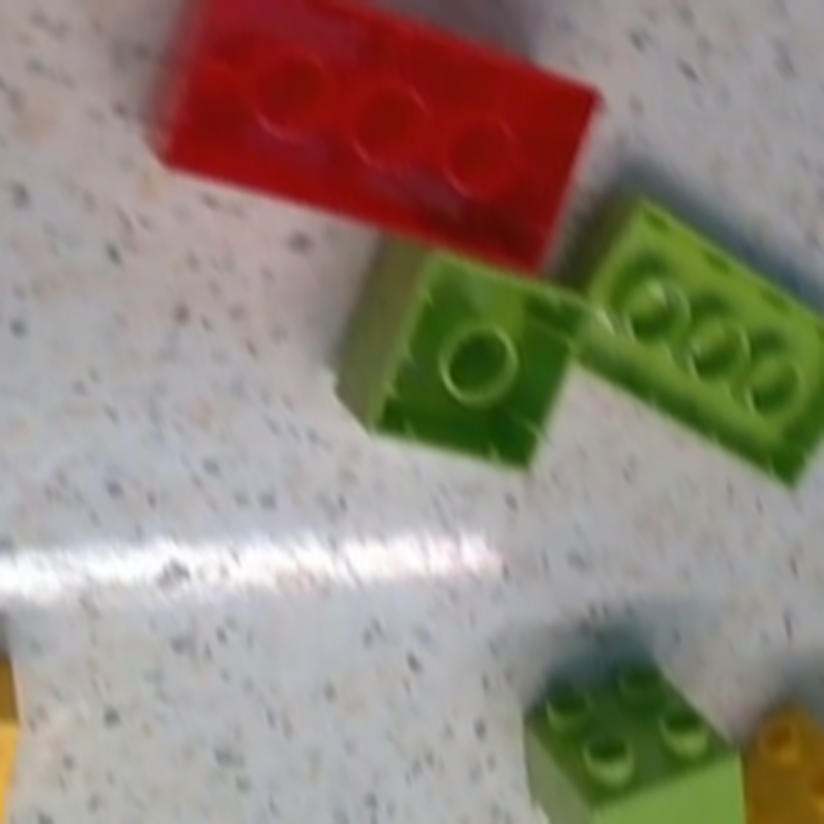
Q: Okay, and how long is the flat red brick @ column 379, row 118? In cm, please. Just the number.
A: 6.6
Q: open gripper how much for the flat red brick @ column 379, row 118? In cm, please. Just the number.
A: 3.1
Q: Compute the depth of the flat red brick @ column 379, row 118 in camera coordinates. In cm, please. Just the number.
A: 19.6
